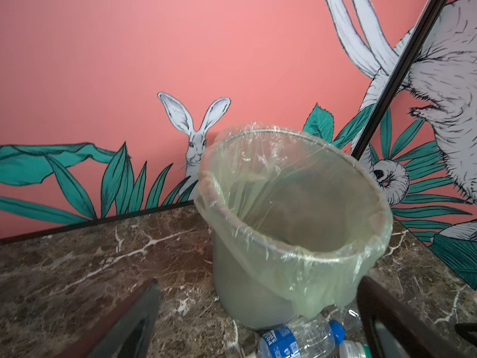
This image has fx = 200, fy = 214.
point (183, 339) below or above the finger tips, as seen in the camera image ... below
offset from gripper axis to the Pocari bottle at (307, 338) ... right 8.8 cm / down 30.0 cm
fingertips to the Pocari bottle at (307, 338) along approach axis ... 12.4 cm
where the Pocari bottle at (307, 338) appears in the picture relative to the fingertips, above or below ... below
